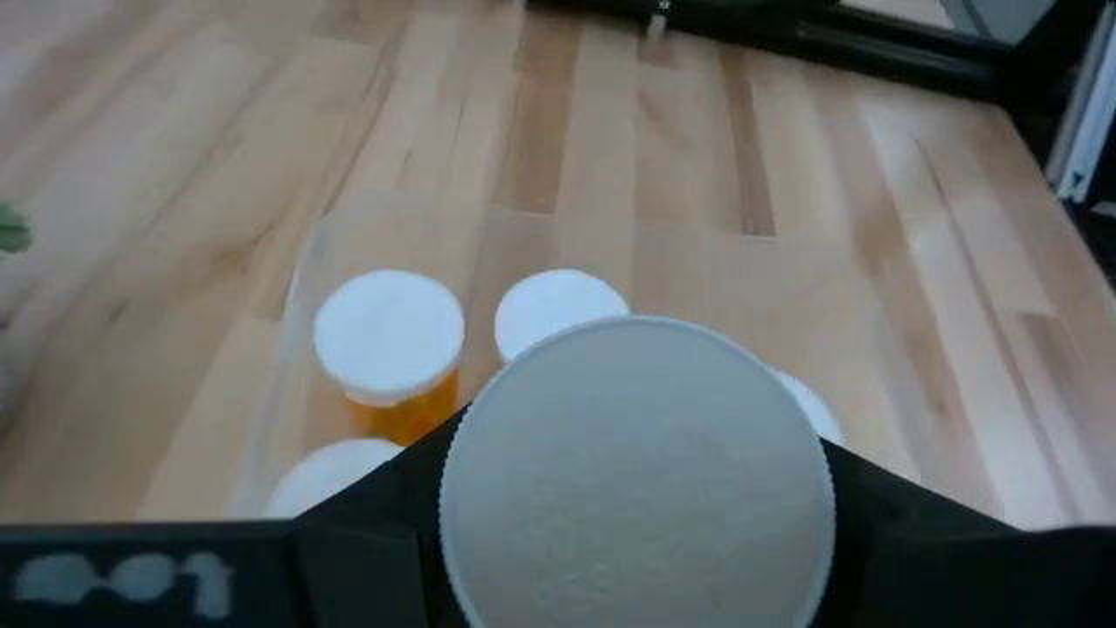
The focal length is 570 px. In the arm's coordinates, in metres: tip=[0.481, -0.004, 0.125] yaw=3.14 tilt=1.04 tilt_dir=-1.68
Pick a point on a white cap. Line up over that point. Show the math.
White cap: at (637, 471)
Where the gripper would land: (529, 583)
Error right in the picture ≈ -0.007 m (as if seen from straight overhead; perspective puts the point's pixel right of the landing spot)
Error up in the picture ≈ -0.026 m (as if seen from straight overhead; perspective puts the point's pixel above the landing spot)
Picture right, in the arm's axes = (cos(yaw), sin(yaw)) = (cos(3.14), sin(3.14)) = (-1.000, 0.002)
Picture up, in the arm's axes = (-sin(yaw), cos(yaw)) = (-0.002, -1.000)
Move = error right × picture right + error up × picture up = -0.007 × (-1.000, 0.002) + (-0.026) × (-0.002, -1.000) = (0.007, 0.026) m
New position = tip + move = (0.481, -0.004) + (0.007, 0.026) = (0.488, 0.022) m
Length of the move = √(0.007² + 0.026²) = 0.027 m
Lined up already (within 0.02 m)? 0.027 ≥ 0.02, so no
